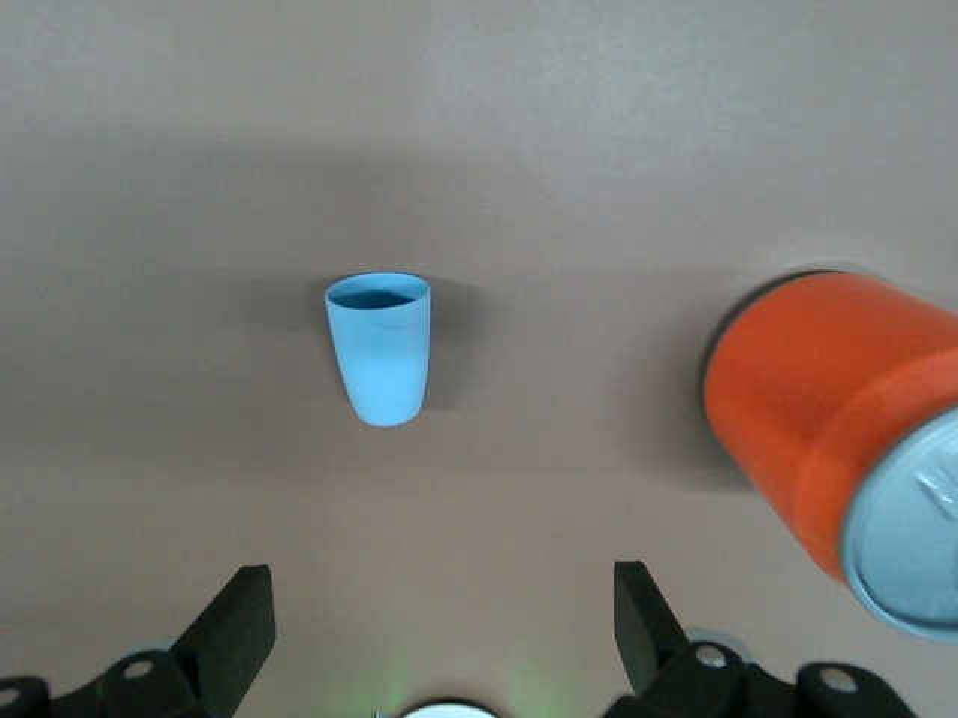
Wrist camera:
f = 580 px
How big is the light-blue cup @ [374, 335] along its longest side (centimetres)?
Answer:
12.0cm
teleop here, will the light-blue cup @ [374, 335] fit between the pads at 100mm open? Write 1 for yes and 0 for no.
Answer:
1
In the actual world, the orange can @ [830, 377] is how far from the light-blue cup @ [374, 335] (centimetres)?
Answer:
29.4cm
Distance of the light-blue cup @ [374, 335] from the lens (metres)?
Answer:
0.410m
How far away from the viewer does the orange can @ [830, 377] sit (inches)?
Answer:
13.7in
